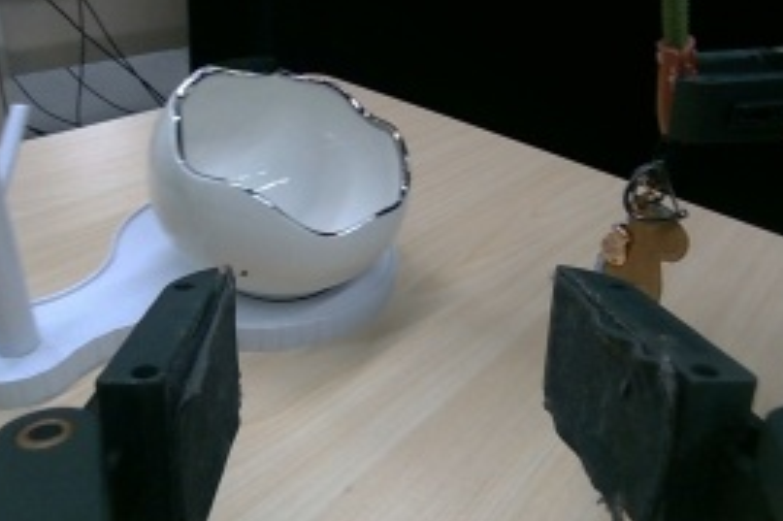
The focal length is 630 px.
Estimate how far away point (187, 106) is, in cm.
31.3
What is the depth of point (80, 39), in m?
1.678
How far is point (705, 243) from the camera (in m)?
0.464
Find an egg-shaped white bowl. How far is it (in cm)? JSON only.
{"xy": [280, 179], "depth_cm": 37.6}
